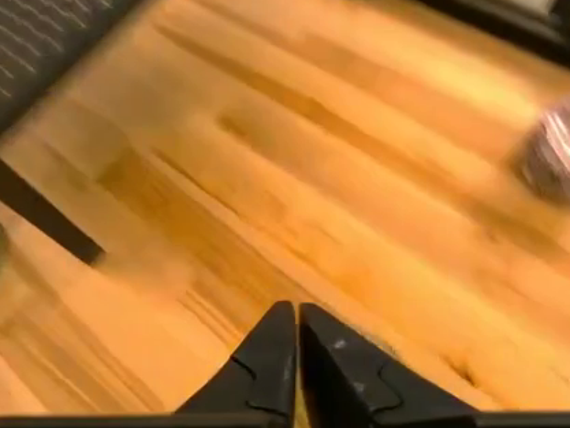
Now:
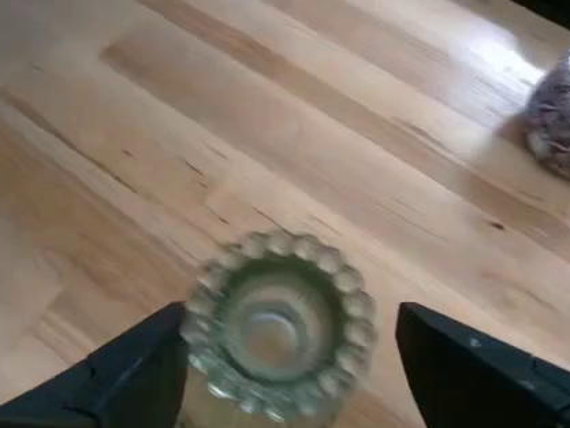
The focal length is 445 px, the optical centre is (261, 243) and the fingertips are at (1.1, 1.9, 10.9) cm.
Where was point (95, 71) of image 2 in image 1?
[210, 133]
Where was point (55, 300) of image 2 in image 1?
[192, 283]
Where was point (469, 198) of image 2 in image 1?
[473, 218]
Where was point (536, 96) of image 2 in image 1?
[525, 142]
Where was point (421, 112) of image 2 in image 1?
[440, 152]
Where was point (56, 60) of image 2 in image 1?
[186, 127]
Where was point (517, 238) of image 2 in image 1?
[509, 248]
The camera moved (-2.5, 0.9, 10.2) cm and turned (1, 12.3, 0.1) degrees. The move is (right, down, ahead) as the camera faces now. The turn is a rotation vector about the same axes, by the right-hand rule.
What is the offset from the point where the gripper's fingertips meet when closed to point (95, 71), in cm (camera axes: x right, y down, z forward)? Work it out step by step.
In image 1: (210, 133)
Lens distortion: small
With the camera's turn undone = (210, 133) rotated by (-1, -12.3, -0.1) degrees = (109, 136)
Parallax in y = 136 - 71 = 65 px
Pixels from centre = 136 - 243 = -107 px
Depth = (focal length * move down - pixels from centre * move ahead) / parallax = (445 * 0.9 - (-107) * 10.2) / 65 = (400.5 - (-1091.4)) / 65 = 1491.9 / 65 = 23.0 cm
Right of the camera ~ -8.7 cm
Down from the camera ~ -8.9 cm
Offset = (right, down, depth) - fingertips = (-8.7, -8.9, 23.0) - (1.1, 1.9, 10.9) = (-9.8, -10.8, 12.1) cm
Would the fingertips close on that exact spot? no
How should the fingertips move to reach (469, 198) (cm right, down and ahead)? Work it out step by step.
In image 1: (473, 218)
Lens distortion: small
With the camera's turn undone = (473, 218) rotated by (-1, -12.3, -0.1) degrees = (365, 227)
Parallax in x = 365 - 469 = -104 px
Pixels from centre = 365 - 261 = 104 px
Depth = (focal length * move right - pixels from centre * move ahead) / parallax = (445 * (-2.5) - 104 * 10.2) / (-104) = (-1112.5 - 1060.8) / (-104) = -2173.3 / (-104) = 20.9 cm
Right of the camera = (x - centre x) * depth / focal length = (469 - 261) * 20.9 / 445 = 9.8 cm
Down from the camera = (y - centre y) * depth / focal length = (198 - 243) * 20.9 / 445 = -2.1 cm
Offset = (right, down, depth) - fingertips = (9.8, -2.1, 20.9) - (1.1, 1.9, 10.9) = (8.7, -4.0, 10.0) cm
Would the fingertips close on that exact spot? no
